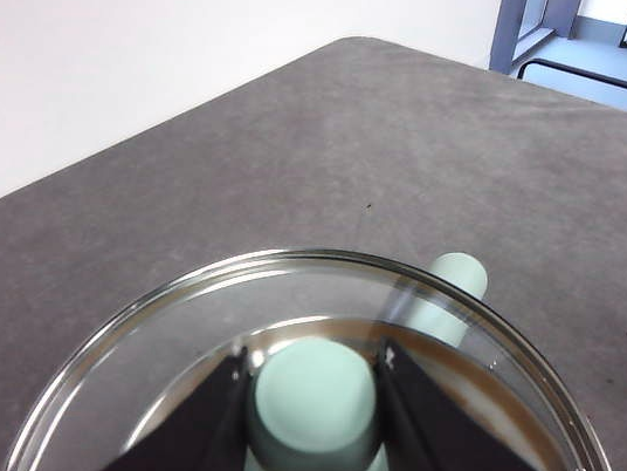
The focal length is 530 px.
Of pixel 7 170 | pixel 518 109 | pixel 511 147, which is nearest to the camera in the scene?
pixel 7 170

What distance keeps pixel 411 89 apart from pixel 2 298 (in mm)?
543

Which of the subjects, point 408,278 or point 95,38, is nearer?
point 408,278

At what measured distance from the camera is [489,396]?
0.558ft

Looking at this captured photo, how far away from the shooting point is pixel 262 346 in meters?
0.175

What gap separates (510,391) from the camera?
168 millimetres

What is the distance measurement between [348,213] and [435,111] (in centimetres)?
24.3

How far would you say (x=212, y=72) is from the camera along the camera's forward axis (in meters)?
0.682

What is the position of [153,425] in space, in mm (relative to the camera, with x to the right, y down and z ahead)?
(-49, 58, 163)

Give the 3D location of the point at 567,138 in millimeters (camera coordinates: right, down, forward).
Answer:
(300, -114, 630)

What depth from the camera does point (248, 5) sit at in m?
0.684

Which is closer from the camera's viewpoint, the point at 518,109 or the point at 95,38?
the point at 95,38

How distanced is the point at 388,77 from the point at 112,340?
2.168 feet

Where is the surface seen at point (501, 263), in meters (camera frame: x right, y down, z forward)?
(0.165, 0.024, 0.469)

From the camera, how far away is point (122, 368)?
0.166 m

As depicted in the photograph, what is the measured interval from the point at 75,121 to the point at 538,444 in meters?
0.541

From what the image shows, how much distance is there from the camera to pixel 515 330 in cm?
17.4

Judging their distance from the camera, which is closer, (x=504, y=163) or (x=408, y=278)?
(x=408, y=278)

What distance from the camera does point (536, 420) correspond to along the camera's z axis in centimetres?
16.2

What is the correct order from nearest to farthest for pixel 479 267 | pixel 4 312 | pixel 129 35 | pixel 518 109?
pixel 479 267 → pixel 4 312 → pixel 129 35 → pixel 518 109

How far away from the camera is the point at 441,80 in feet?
2.453

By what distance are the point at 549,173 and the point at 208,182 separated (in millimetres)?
363

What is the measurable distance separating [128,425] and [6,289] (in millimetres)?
338
